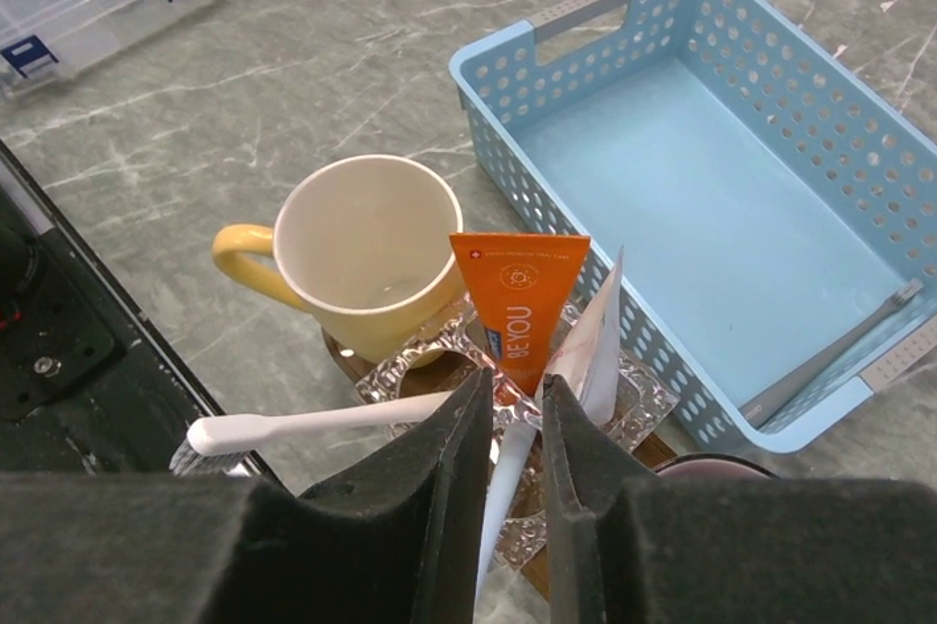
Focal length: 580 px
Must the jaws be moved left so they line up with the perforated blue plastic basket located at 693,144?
no
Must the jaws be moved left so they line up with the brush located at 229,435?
yes
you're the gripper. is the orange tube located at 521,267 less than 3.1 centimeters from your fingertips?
no
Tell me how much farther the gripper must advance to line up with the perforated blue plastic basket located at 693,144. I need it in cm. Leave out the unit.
29
